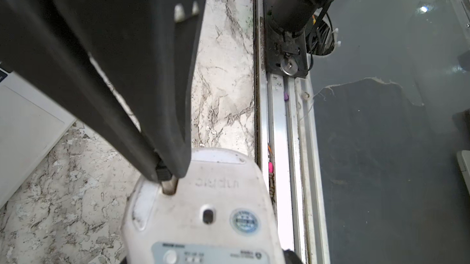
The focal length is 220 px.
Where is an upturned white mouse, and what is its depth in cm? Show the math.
Pixel: (198, 209)
Opposite edges: (122, 237), (278, 237)
Span in the image = 278 − 122 = 156 px
True span ≈ 6.0 cm
Distance from the camera = focal length × true span / span in the image = 220 × 6.0 / 156 = 8.5 cm
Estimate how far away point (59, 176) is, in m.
0.244
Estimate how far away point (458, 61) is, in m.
0.466
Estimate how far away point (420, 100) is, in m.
0.402
